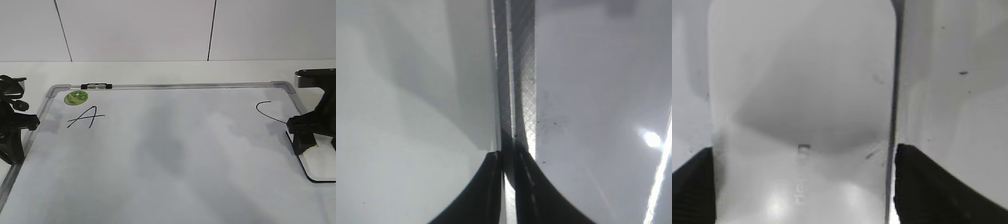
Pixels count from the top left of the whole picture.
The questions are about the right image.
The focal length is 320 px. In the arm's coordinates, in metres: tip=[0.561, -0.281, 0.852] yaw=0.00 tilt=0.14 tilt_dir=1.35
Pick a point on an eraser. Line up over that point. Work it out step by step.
Eraser: pixel (802, 73)
Going straight down, the gripper lands at: (807, 166)
Gap right in the image: about -0.002 m
Gap up in the image: about 0.038 m
Image right, in the arm's axes = (cos(yaw), sin(yaw)) = (cos(0.00), sin(0.00)) = (1.000, 0.000)
Image up, in the arm's axes = (-sin(yaw), cos(yaw)) = (0.000, 1.000)
Move = gap right * image right + gap up * image up = -0.002 * (1.000, 0.000) + 0.038 * (0.000, 1.000) = (-0.002, 0.038) m
Goal = tip + move = (0.561, -0.281) + (-0.002, 0.038) = (0.559, -0.243) m
Distance to move = sqrt((-0.002)^2 + 0.038^2) = 0.038 m
Already lined up (within 0.02 m)? 0.038 >= 0.02, so no
